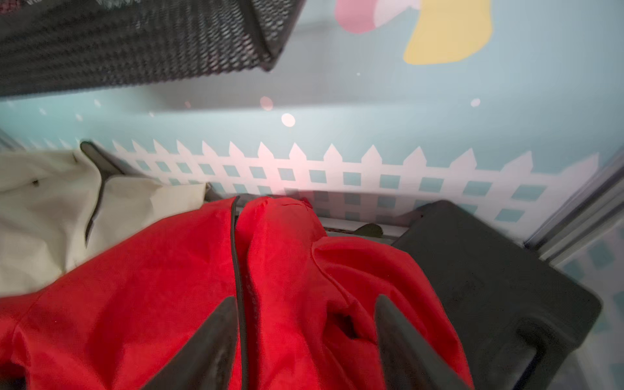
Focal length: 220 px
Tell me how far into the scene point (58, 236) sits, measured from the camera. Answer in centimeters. Approximately 40.5cm
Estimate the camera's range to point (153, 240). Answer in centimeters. Approximately 29.8cm
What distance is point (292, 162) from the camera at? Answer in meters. Approximately 0.401m
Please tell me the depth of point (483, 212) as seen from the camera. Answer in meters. Approximately 0.360m
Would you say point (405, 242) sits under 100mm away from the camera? No
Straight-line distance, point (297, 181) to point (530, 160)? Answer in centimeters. Approximately 34.5cm
